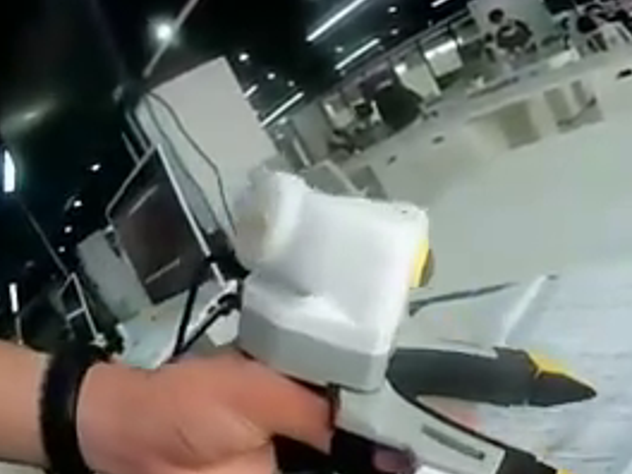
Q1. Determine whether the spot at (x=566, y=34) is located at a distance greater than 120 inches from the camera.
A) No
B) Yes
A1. B)

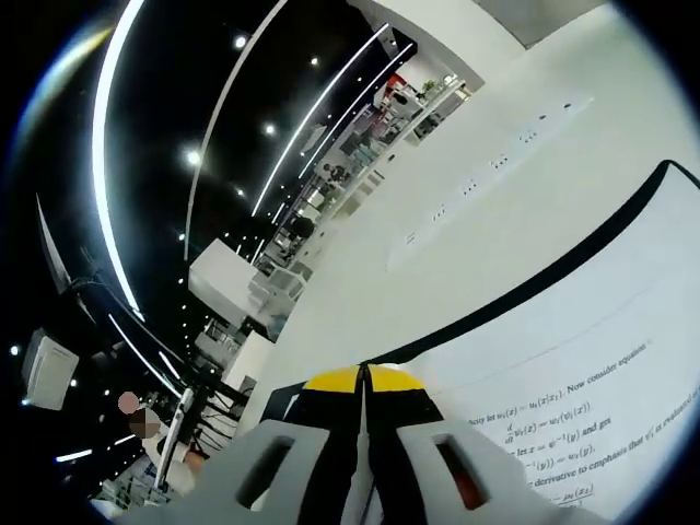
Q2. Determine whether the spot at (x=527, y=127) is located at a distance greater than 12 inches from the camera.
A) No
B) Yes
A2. A)

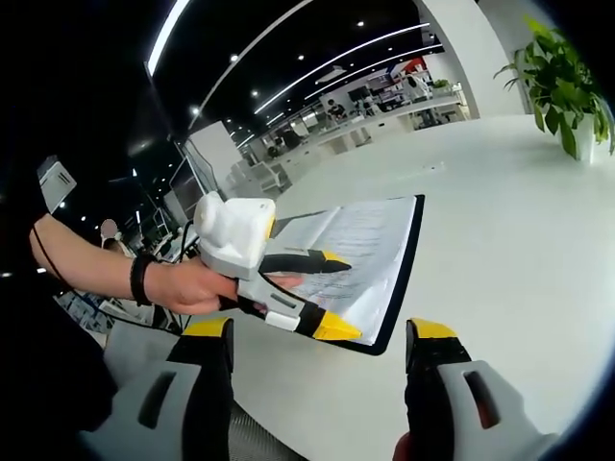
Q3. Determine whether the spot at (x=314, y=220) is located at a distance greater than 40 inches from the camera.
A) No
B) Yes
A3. A)

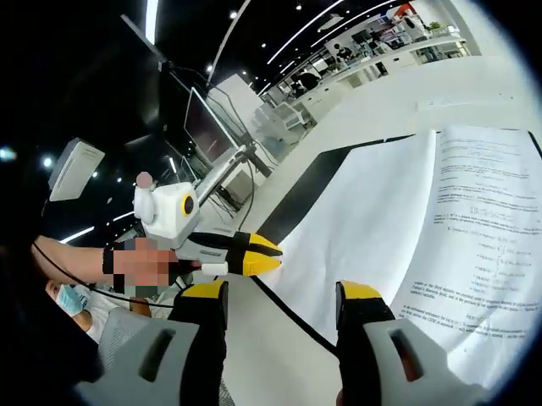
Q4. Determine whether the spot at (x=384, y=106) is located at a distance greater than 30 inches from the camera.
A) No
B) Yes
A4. A)

